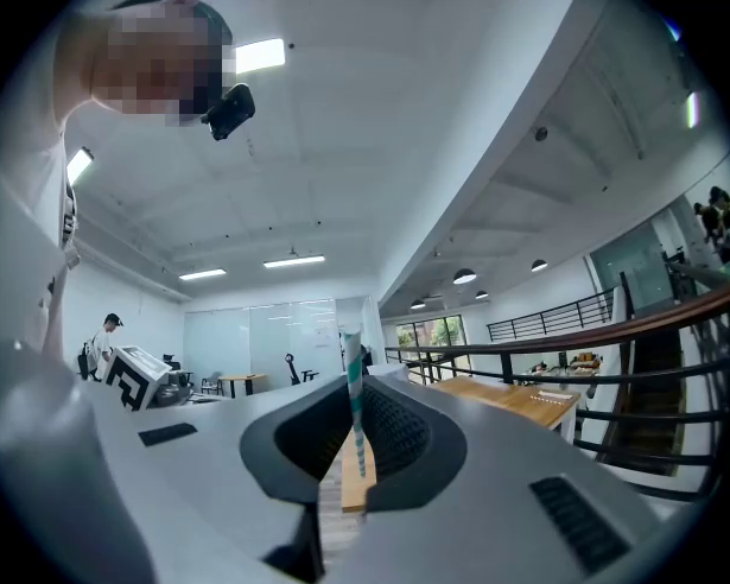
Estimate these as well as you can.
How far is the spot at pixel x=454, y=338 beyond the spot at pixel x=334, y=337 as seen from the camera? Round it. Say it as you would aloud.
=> Three hundred eighteen centimetres.
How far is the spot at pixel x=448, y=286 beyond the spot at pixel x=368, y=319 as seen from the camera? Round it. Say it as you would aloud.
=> Two hundred twenty-nine centimetres.
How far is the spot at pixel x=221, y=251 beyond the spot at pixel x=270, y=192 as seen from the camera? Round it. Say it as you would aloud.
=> Seventy-eight centimetres.
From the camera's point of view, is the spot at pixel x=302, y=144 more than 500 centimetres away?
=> No.
